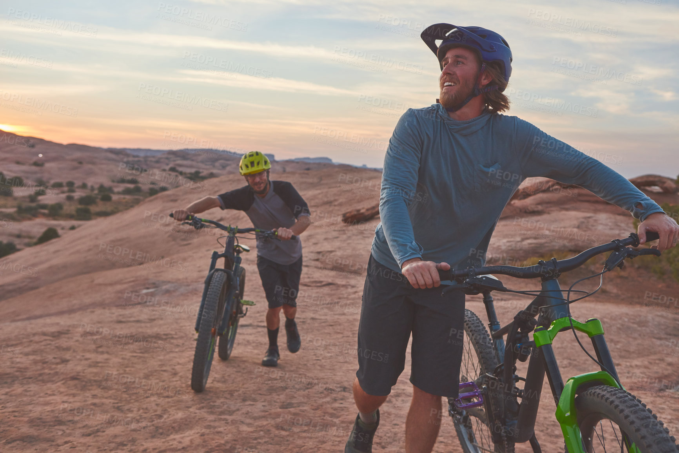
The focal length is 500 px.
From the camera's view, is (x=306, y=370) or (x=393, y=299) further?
(x=306, y=370)

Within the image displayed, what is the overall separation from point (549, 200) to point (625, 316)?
9.83 metres

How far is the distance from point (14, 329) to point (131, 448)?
3.86 m

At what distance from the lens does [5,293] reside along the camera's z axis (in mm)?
12969

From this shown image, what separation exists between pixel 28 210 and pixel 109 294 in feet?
110

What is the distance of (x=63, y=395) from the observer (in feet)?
14.0

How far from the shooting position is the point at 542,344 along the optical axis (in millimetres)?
2096

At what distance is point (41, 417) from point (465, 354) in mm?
3176

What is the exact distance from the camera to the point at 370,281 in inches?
104

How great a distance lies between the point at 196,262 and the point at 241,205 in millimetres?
7465

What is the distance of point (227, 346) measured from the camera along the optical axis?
17.4 ft

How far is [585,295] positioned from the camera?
1956 millimetres

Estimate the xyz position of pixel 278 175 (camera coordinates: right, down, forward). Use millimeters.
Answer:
(-3621, -3035, 30062)

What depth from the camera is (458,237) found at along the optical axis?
8.18 feet

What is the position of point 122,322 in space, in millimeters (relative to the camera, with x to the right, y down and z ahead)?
(-3018, 1338, 6992)

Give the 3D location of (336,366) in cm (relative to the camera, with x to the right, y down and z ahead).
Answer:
(-3, 151, 545)

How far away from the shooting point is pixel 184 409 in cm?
409

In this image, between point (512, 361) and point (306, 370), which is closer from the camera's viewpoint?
point (512, 361)

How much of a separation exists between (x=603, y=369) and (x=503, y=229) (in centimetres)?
1267

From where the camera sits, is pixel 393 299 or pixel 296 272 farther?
pixel 296 272

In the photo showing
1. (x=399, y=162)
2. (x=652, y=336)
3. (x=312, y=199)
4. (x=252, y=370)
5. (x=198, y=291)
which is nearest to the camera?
(x=399, y=162)

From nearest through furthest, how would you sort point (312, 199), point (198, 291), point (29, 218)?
point (198, 291)
point (312, 199)
point (29, 218)

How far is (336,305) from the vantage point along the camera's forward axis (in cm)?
845
